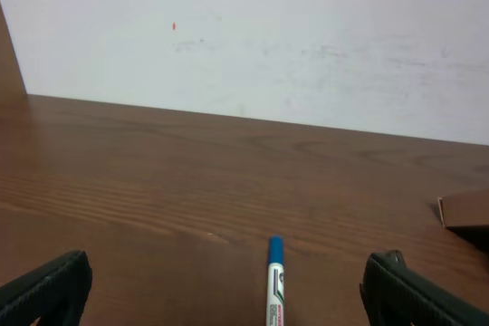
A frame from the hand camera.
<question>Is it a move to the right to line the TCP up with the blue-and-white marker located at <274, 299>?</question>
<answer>yes</answer>
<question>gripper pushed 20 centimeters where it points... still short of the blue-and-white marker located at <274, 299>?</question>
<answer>no</answer>
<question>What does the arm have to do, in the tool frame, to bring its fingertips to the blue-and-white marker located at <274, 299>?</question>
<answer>right: 4.4 centimeters; down: 14.2 centimeters; forward: 10.4 centimeters</answer>
